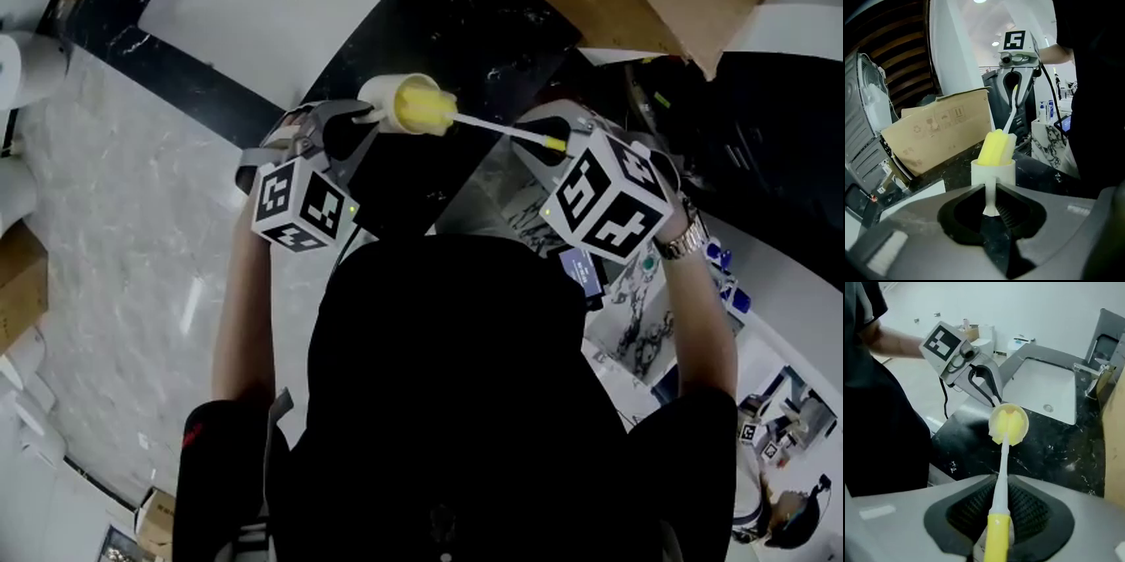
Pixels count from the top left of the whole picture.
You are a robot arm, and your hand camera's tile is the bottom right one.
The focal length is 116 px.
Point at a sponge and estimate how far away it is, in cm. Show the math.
Position in the image: (1008, 425)
Endpoints: (993, 426), (1022, 429)
Apparent size = √((1022 - 993)² + (429 - 426)²) = 29 px
Actual size ≈ 4.8 cm
Distance from the camera = focal length · actual size / apparent size = 116 · 4.8 / 29 = 19.2 cm
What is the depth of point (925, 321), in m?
2.583
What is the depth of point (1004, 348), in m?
2.488
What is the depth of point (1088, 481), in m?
0.238
